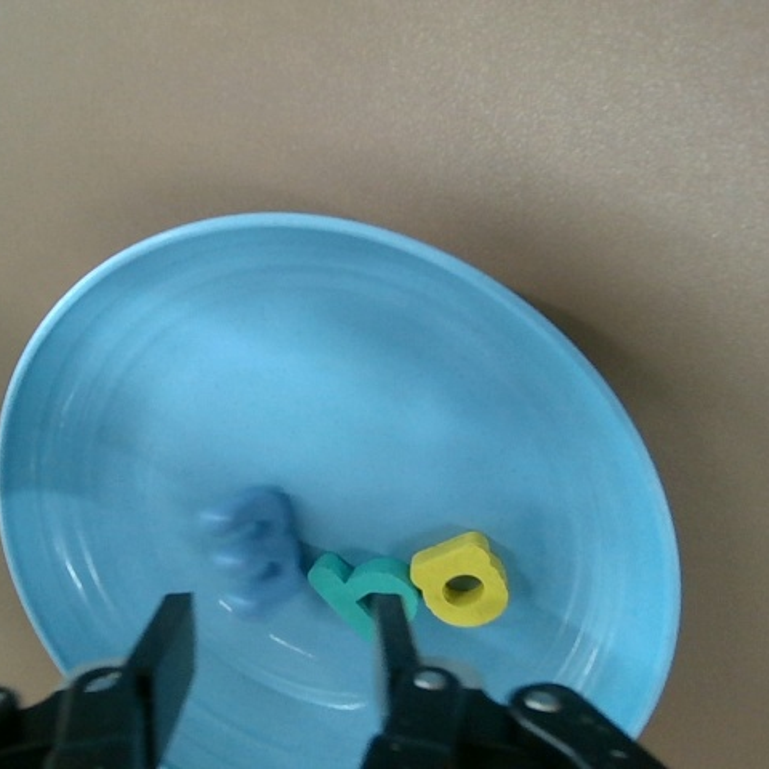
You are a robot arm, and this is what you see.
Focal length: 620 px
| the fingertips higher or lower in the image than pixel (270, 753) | higher |
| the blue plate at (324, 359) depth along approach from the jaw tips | 0.6 inches |
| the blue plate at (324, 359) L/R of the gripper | right |
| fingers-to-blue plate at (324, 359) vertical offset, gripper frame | 2.8 inches up |
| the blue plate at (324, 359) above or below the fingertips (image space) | above |
